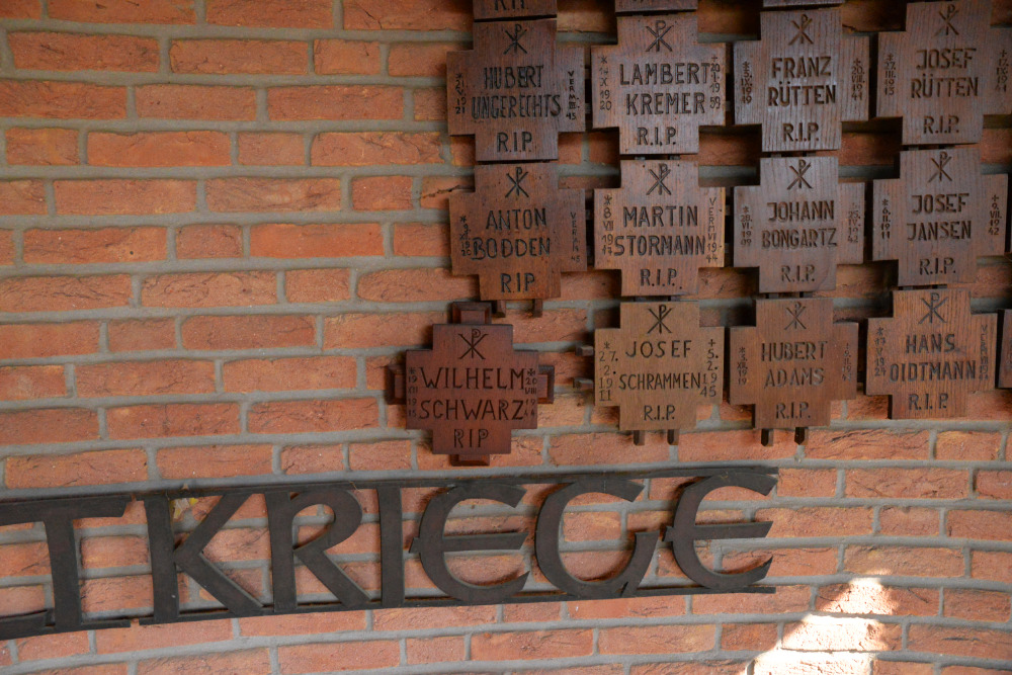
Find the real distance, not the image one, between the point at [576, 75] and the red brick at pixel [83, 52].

31.1 inches

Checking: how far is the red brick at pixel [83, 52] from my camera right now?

41.7 inches

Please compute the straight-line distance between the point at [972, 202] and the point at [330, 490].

46.5 inches

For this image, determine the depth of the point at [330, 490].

44.2 inches

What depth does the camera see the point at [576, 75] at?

42.3 inches

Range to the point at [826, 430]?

46.8 inches

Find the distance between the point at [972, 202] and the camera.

43.7 inches

